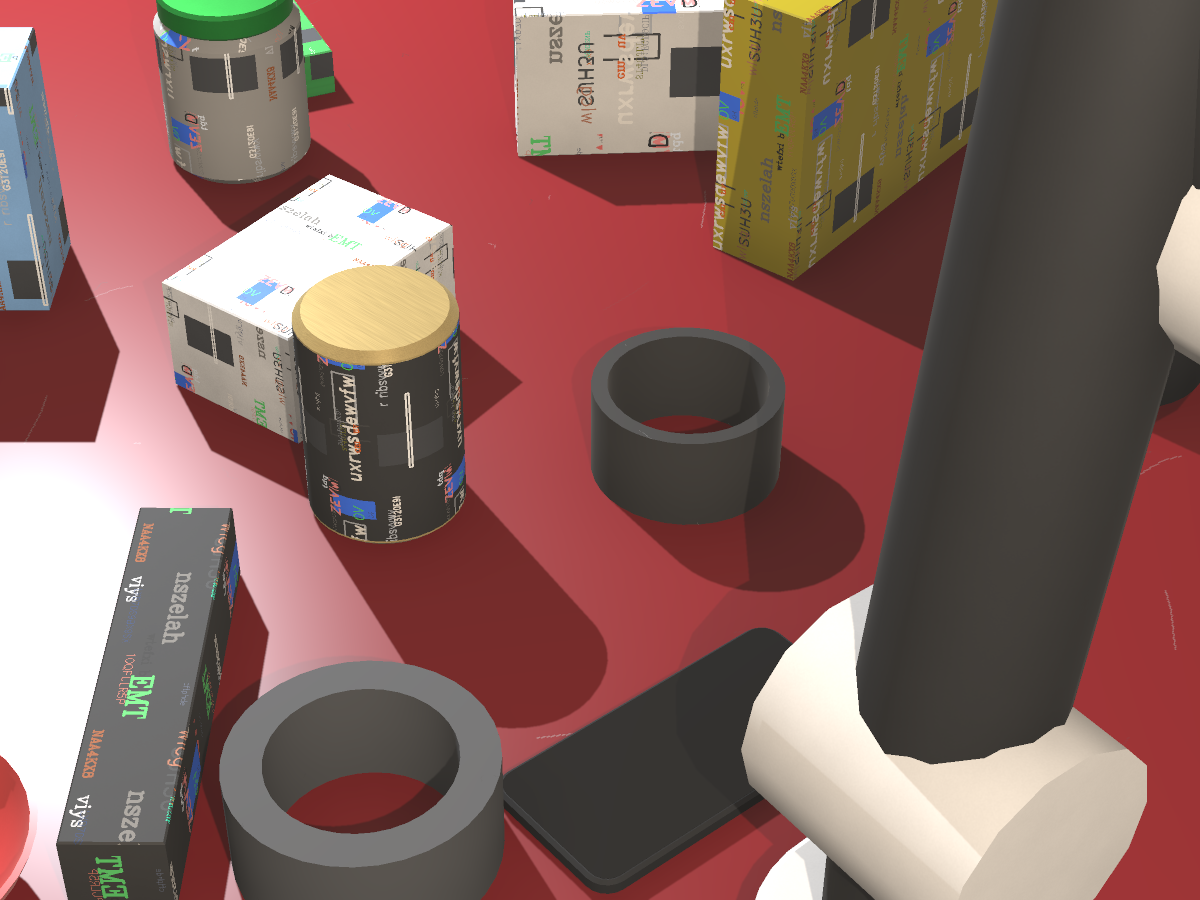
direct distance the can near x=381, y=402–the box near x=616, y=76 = 367 mm
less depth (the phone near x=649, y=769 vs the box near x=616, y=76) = the phone
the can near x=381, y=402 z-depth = 970 mm
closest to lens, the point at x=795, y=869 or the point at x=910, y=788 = the point at x=910, y=788
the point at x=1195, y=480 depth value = 1066 mm
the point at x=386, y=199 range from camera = 1140 mm
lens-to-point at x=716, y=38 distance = 1255 mm
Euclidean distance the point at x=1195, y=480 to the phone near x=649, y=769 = 331 mm
